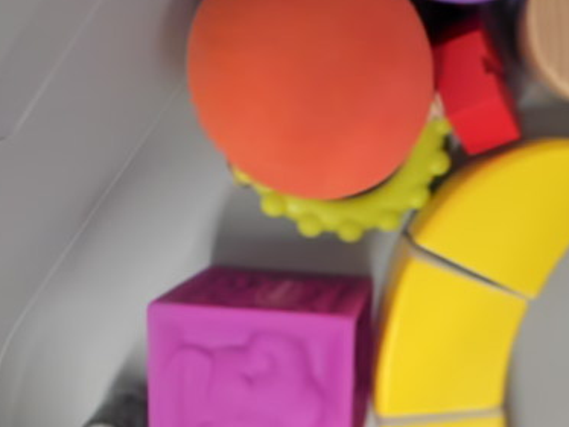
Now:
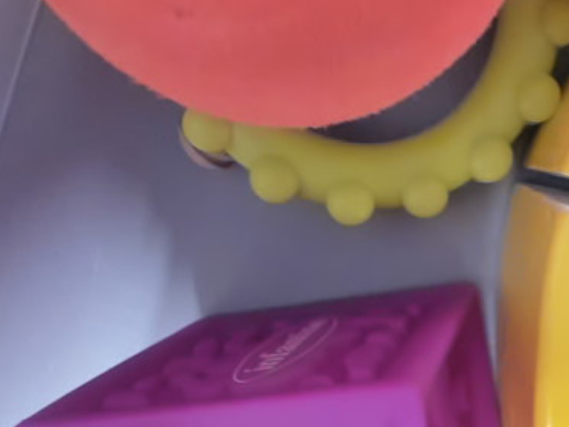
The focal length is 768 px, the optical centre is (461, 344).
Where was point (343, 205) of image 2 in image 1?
[306, 227]
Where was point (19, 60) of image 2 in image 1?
[147, 111]
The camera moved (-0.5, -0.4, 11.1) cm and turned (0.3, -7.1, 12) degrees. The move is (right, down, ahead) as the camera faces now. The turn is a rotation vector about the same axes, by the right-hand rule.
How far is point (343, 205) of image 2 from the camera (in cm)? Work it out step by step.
Match in image 1: (306, 227)
Lens distortion: small
With the camera's turn undone = (306, 227) rotated by (-0.3, 7.1, -12) degrees = (383, 258)
Disparity in y = 258 - 205 = 53 px
Pixels from centre = 258 - 344 = -86 px
Depth = (focal length * move down - pixels from centre * move ahead) / disparity = (768 * (-0.4) - (-86) * 11.1) / 53 = (-307.2 - (-954.6)) / 53 = 647.4 / 53 = 12.2 cm
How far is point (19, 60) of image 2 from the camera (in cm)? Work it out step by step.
Match in image 1: (147, 111)
Lens distortion: small
With the camera's turn undone = (147, 111) rotated by (-0.3, 7.1, -12) degrees = (214, 183)
Disparity in x = 214 - 19 = 195 px
Pixels from centre = 214 - 461 = -247 px
Depth = (focal length * move right - pixels from centre * move ahead) / disparity = (768 * (-0.5) - (-247) * 11.1) / 195 = (-384 - (-2741.7)) / 195 = 2357.7 / 195 = 12.1 cm
